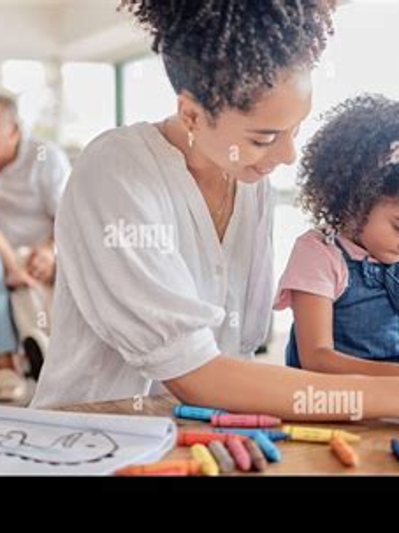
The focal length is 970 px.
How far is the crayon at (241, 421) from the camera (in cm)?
61.9
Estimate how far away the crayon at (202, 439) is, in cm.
58.1
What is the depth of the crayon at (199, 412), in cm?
63.7
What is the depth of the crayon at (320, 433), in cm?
59.7
